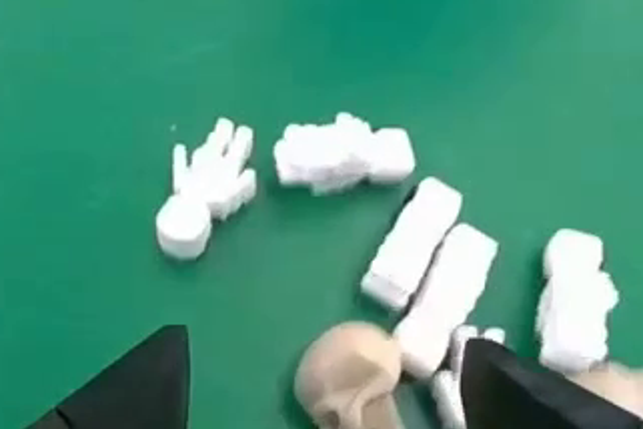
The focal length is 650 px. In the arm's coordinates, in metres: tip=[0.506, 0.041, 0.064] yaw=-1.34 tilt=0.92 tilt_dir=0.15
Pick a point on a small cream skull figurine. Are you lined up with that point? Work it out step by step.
Small cream skull figurine: pixel (351, 363)
Where the gripper would land, going straight down: (300, 418)
Offset right in the image: about 0.009 m
Offset up in the image: about 0.009 m
Image right, in the arm's axes = (cos(yaw), sin(yaw)) = (cos(-1.34), sin(-1.34)) = (0.229, -0.973)
Image up, in the arm's axes = (-sin(yaw), cos(yaw)) = (0.973, 0.229)
Move = offset right * image right + offset up * image up = 0.009 * (0.229, -0.973) + 0.009 * (0.973, 0.229) = (0.011, -0.007) m
Goal = tip + move = (0.506, 0.041) + (0.011, -0.007) = (0.517, 0.034) m
Distance to move = sqrt(0.011^2 + (-0.007)^2) = 0.013 m
Lined up (within 0.02 m)? 0.013 < 0.02, so yes
